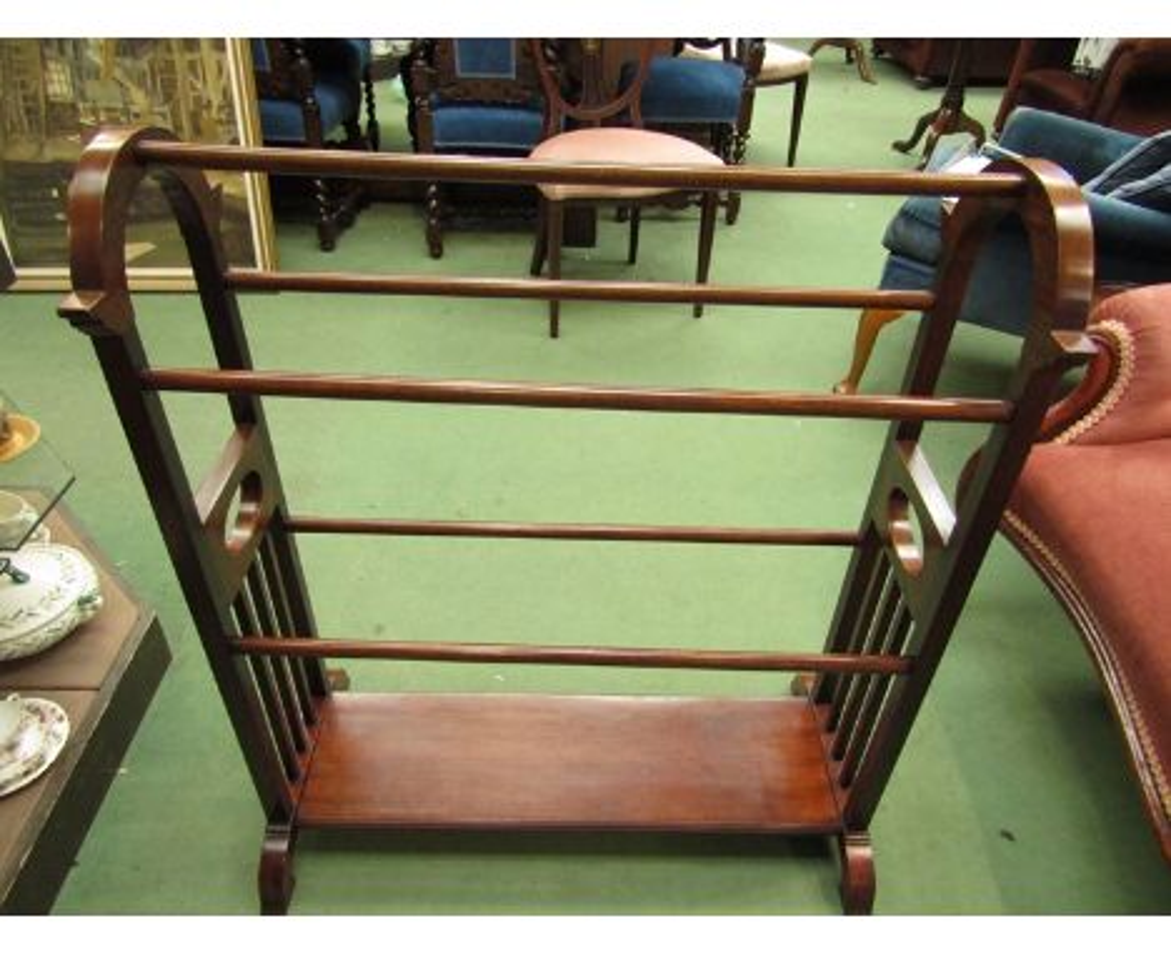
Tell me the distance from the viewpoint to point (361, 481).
About 1.959 m from the camera.
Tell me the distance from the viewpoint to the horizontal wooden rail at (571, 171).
About 0.944 m from the camera.
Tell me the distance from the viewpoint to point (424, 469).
About 1.988 m from the camera.
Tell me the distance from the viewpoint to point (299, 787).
About 1.368 m from the camera.
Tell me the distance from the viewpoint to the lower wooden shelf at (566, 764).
About 1.398 m from the camera.
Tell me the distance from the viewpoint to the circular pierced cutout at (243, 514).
About 1.214 m from the camera.
